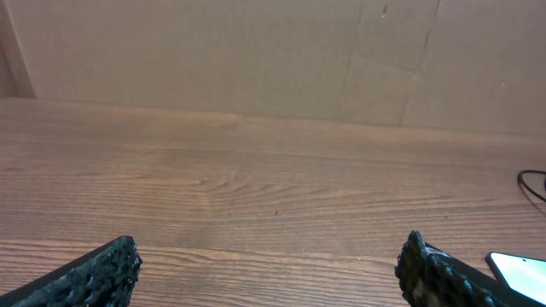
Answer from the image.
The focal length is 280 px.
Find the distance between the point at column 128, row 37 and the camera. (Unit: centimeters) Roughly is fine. 55 centimeters.
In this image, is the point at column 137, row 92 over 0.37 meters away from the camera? Yes.
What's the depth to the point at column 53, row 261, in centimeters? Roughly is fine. 27 centimeters.
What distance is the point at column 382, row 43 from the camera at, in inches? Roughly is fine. 22 inches.
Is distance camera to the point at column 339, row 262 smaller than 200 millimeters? No.
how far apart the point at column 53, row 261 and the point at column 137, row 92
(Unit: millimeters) 421 millimeters.
